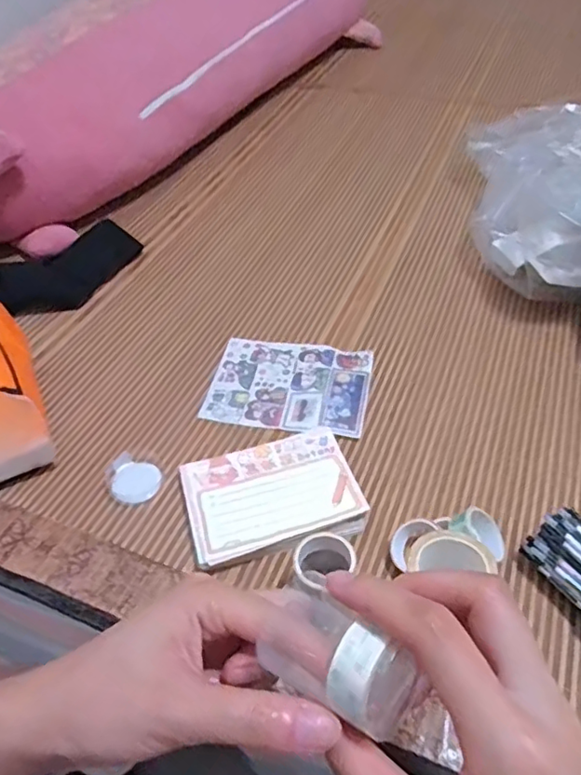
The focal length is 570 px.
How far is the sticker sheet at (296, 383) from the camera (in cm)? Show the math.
Opposite edges: (212, 378), (368, 398)
True size ≈ 13.7 cm
Size in pixels = √((368 − 212)² + (398 − 378)²) = 157 px
Distance from the camera = focal length × true size / size in pixels = 570 × 13.7 / 157 = 49.7 cm
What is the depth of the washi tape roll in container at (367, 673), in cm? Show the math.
Opposite edges: (334, 651), (411, 703)
True size ≈ 3.3 cm
Size in pixels = √((411 − 334)² + (703 − 651)²) = 93 px
Distance from the camera = focal length × true size / size in pixels = 570 × 3.3 / 93 = 20.2 cm
